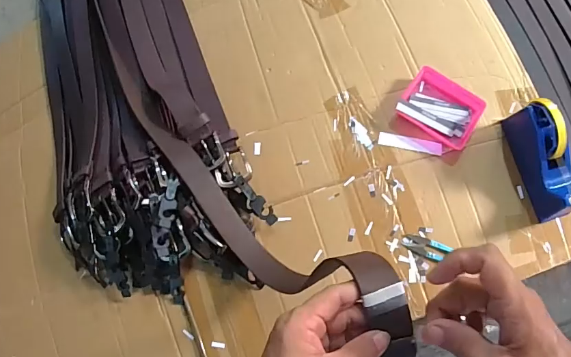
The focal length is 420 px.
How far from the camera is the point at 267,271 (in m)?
0.509

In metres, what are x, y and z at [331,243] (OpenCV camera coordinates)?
(0.059, 0.083, 0.532)

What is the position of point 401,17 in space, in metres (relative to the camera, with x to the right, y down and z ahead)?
(0.168, -0.260, 0.609)

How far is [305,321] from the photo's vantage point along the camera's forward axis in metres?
0.274

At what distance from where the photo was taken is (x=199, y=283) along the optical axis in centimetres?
54.1

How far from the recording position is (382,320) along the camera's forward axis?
29.9cm

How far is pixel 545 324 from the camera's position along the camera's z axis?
0.688ft

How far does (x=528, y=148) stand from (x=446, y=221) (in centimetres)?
15.6

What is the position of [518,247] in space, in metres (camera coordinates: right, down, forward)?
(0.313, 0.083, 0.503)

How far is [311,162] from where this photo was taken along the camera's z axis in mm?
567

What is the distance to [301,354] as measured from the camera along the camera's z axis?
259 mm

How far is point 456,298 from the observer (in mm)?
258

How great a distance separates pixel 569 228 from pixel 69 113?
0.779 meters

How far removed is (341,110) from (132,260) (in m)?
0.351

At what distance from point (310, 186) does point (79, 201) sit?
0.313 m

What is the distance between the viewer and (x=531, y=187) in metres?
0.509
